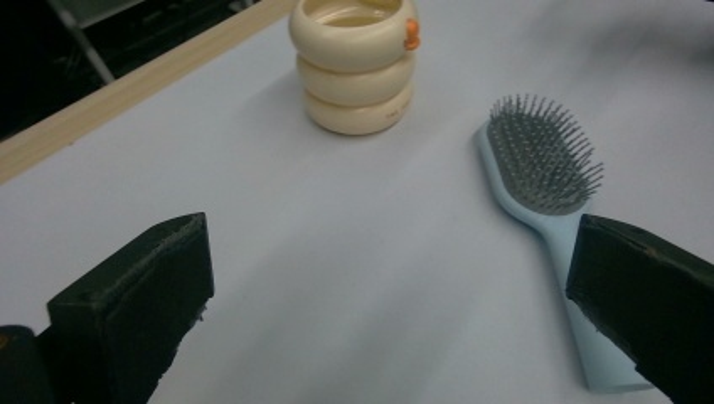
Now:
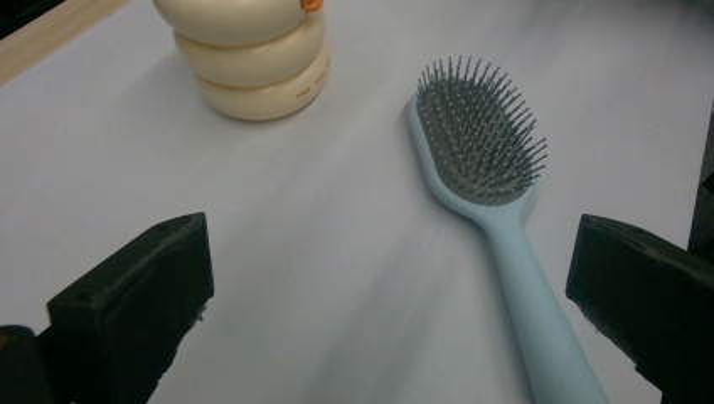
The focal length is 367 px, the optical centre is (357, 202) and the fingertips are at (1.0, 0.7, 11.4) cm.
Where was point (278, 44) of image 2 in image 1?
[379, 74]
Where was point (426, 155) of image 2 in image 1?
[494, 171]
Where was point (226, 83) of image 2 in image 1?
[331, 101]
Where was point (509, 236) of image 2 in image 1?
[566, 242]
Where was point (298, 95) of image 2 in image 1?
[388, 116]
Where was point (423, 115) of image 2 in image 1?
[494, 137]
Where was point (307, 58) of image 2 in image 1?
[398, 87]
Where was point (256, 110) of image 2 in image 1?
[351, 125]
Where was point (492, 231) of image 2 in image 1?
[550, 237]
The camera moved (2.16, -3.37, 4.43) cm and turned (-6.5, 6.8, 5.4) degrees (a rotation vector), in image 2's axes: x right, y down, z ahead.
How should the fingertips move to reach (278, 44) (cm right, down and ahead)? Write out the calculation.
Match in image 1: (379, 74)
Lens distortion: small
With the camera's turn undone = (379, 74) rotated by (6.5, -6.8, -5.4) degrees = (321, 25)
Parallax in x = 321 - 278 = 43 px
Pixels from centre = 321 - 357 = -36 px
Depth = (focal length * move right - pixels from centre * move ahead) / parallax = (367 * 2.16 - (-36) * 4.43) / 43 = (792.72 - (-159.48)) / 43 = 952.2 / 43 = 22.1 cm
Right of the camera = (x - centre x) * depth / focal length = (278 - 357) * 22.1 / 367 = -4.8 cm
Down from the camera = (y - centre y) * depth / focal length = (44 - 202) * 22.1 / 367 = -9.5 cm
From the fingertips = (right, down, depth) - fingertips = (-4.8, -9.5, 22.1) - (1.0, 0.7, 11.4) = (-5.8, -10.2, 10.7) cm
Between the fingers? no
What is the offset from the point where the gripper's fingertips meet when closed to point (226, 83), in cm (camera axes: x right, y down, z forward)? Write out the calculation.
Match in image 1: (331, 101)
Lens distortion: small
With the camera's turn undone = (331, 101) rotated by (6.5, -6.8, -5.4) degrees = (273, 58)
Parallax in x = 273 - 226 = 47 px
Pixels from centre = 273 - 357 = -84 px
Depth = (focal length * move right - pixels from centre * move ahead) / parallax = (367 * 2.16 - (-84) * 4.43) / 47 = (792.72 - (-372.12)) / 47 = 1164.84 / 47 = 24.8 cm
Right of the camera = (x - centre x) * depth / focal length = (226 - 357) * 24.8 / 367 = -8.9 cm
Down from the camera = (y - centre y) * depth / focal length = (83 - 202) * 24.8 / 367 = -8.0 cm
From the fingertips = (right, down, depth) - fingertips = (-8.9, -8.0, 24.8) - (1.0, 0.7, 11.4) = (-9.9, -8.7, 13.4) cm
Between the fingers? no
